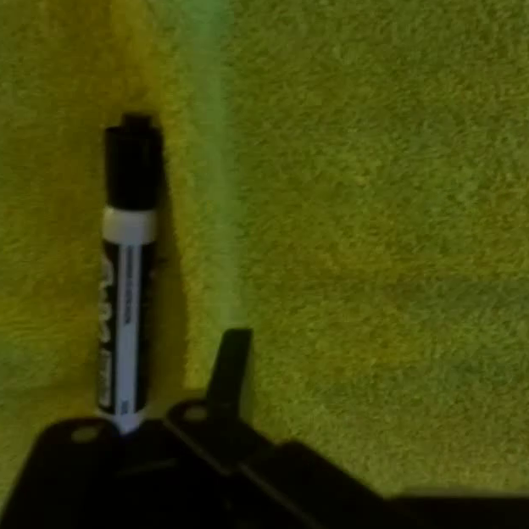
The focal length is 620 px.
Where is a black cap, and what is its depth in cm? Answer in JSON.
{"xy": [134, 139], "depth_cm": 19.6}
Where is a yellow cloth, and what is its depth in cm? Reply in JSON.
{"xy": [364, 86], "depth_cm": 18.1}
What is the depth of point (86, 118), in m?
0.205
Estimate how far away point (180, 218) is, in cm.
20.4
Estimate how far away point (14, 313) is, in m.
0.238
